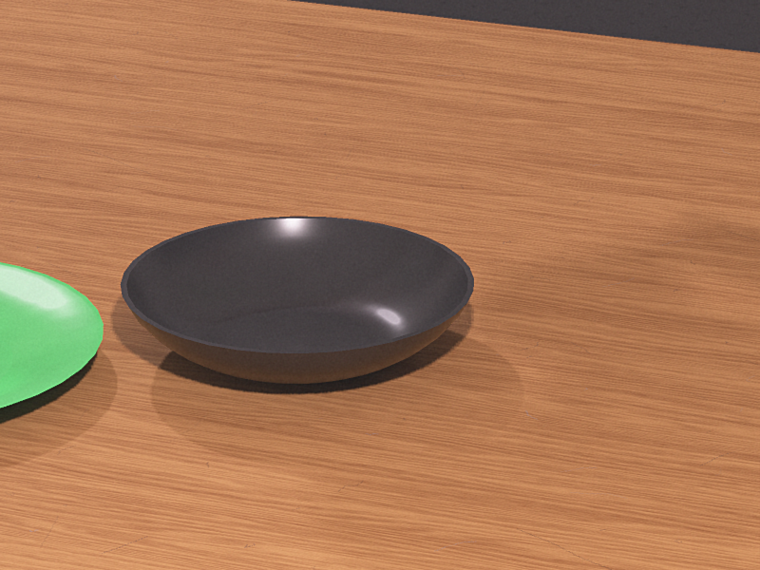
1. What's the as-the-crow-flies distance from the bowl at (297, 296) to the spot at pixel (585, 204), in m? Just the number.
0.21
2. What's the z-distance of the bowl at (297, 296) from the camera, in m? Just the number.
1.76
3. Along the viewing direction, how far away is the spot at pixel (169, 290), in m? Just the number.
1.74
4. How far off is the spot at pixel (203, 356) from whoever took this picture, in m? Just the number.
1.65
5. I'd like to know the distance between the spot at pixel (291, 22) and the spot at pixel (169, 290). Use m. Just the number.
0.47
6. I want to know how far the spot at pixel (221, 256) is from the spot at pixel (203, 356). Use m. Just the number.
0.13
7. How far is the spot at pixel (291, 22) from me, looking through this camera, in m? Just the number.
2.17
